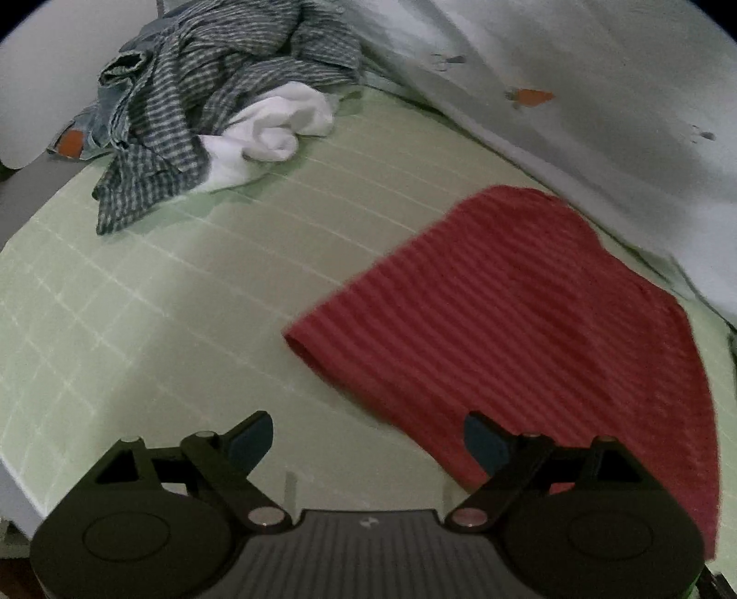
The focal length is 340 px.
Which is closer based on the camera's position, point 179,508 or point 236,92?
point 179,508

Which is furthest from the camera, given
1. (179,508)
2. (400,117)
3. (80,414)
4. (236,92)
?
(400,117)

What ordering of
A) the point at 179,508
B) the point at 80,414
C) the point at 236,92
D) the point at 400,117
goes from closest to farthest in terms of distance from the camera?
the point at 179,508, the point at 80,414, the point at 236,92, the point at 400,117

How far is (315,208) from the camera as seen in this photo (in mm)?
312

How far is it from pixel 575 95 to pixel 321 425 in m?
0.51

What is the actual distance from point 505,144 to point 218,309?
0.45m

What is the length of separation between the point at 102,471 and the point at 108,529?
0.098 ft

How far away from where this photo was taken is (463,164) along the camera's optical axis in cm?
40.2

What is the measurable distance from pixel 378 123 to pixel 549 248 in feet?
0.96

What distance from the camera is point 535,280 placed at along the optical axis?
0.29 m

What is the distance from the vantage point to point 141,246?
0.26 metres

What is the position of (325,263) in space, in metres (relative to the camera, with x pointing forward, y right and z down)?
(0.282, -0.036, -0.061)

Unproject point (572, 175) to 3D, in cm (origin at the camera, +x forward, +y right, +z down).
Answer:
(40.0, 30.2, -23.8)

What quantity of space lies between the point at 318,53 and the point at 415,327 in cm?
42.9

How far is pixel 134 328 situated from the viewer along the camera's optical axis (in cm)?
22.1

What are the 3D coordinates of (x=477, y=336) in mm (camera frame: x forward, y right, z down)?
(263, 87, 0)

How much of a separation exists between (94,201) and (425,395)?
0.40 metres

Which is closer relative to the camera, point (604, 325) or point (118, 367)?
point (118, 367)

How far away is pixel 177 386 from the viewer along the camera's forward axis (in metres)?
0.21

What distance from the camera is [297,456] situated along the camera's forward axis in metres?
0.21

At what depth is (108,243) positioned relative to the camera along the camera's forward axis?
250 mm

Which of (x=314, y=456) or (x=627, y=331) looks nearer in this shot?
(x=314, y=456)

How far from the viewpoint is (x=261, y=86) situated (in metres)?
0.29
